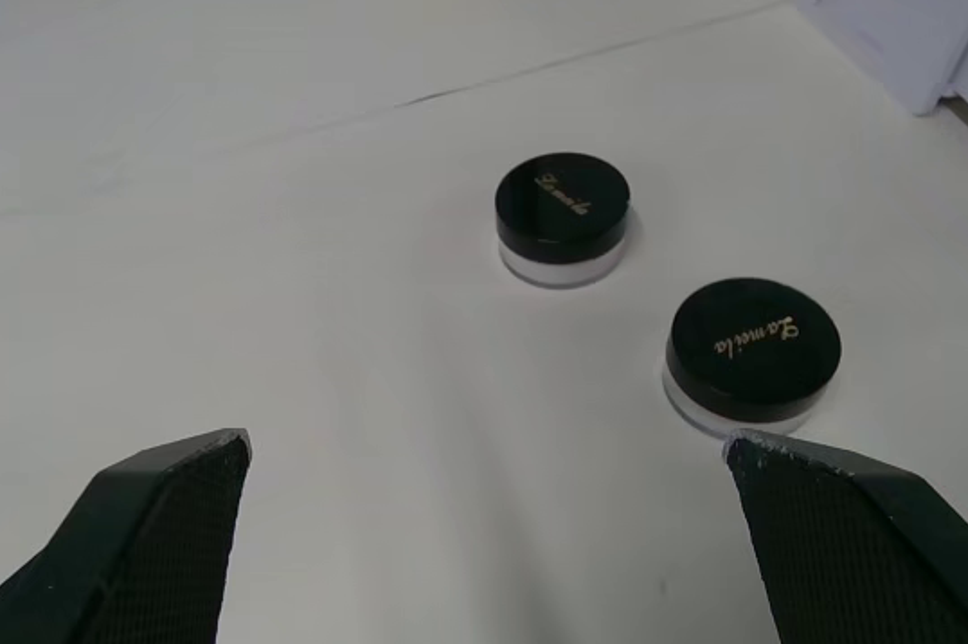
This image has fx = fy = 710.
<question>Give me the width of the round black-rimmed compact jar seen at 564,202, please.</question>
<answer>Roughly 5.0 cm.</answer>
